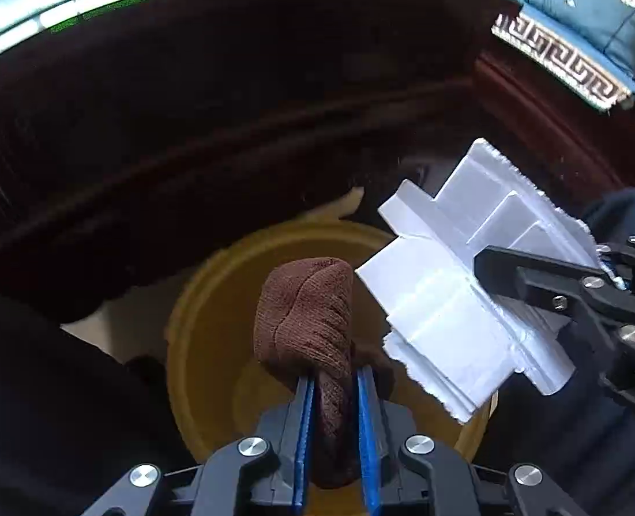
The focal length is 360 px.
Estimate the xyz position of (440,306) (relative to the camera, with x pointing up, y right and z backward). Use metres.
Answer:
(-0.018, 0.047, -0.128)

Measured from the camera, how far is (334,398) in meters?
0.10

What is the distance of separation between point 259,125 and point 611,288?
0.822 ft

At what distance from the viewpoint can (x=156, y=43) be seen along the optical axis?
0.16 meters

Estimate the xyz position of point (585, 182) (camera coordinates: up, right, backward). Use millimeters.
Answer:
(175, 558, -581)

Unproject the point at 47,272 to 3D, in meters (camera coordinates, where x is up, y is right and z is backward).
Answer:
(-0.006, -0.209, -0.216)

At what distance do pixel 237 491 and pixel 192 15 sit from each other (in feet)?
0.70

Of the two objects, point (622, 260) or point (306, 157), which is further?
point (306, 157)

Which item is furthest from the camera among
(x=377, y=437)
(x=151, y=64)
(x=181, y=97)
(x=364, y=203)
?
(x=364, y=203)

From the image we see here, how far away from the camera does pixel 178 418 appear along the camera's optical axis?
0.778 ft

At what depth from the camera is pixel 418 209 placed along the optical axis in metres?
0.14

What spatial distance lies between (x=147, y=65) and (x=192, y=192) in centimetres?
11.3

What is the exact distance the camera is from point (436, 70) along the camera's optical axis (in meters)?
0.32

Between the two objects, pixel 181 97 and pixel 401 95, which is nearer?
pixel 181 97

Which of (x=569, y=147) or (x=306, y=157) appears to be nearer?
(x=306, y=157)

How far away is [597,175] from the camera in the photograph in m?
0.55

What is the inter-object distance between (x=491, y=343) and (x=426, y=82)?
0.30 metres

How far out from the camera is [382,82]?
0.981 ft

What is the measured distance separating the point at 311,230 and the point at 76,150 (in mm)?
230

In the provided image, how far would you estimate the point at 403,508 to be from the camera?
0.197ft

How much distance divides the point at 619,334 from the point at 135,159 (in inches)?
10.51

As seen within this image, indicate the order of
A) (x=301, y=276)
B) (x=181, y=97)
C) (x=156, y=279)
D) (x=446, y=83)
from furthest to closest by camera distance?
(x=446, y=83)
(x=156, y=279)
(x=181, y=97)
(x=301, y=276)

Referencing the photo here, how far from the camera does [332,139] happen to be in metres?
0.31
